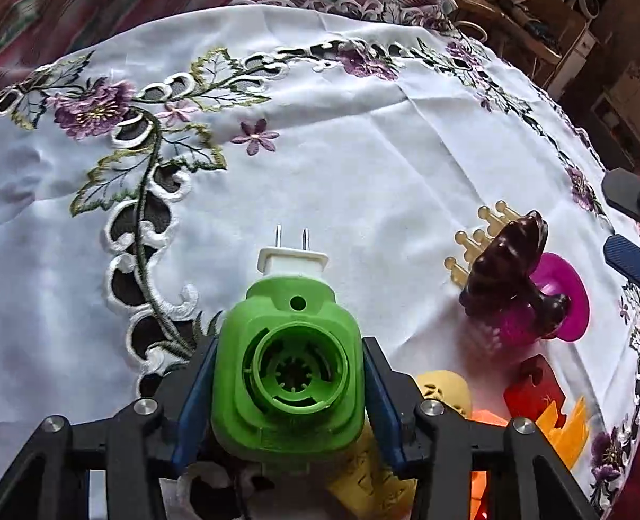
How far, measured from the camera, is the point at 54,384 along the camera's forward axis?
0.099 metres

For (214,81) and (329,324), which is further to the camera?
(214,81)

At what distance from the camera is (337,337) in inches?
3.89

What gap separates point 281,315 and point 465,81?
0.358 m

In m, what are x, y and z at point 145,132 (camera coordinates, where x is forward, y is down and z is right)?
(0.173, -0.081, -0.108)

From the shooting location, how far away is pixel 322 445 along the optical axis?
0.275ft

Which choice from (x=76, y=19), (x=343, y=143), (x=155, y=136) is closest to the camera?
(x=155, y=136)

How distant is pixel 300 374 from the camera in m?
0.091

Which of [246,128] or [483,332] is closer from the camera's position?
[483,332]

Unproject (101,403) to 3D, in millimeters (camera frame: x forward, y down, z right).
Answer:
(104, 61, -89)

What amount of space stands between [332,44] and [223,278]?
0.840 ft

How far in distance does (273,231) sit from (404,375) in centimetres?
10.0

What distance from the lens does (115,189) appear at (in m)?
0.151

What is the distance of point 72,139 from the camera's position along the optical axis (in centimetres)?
15.7

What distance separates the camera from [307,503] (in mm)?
108

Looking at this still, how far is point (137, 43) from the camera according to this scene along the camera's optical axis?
0.682ft

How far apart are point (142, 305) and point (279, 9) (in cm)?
32.3

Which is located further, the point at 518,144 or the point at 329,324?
the point at 518,144

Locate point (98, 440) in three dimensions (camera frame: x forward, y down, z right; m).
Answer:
(0.057, 0.045, -0.053)

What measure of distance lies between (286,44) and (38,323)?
0.292 meters

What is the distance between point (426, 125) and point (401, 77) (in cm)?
7.3

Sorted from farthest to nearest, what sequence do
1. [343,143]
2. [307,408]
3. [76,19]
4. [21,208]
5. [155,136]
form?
[76,19], [343,143], [155,136], [21,208], [307,408]

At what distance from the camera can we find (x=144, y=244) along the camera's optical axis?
0.465 ft
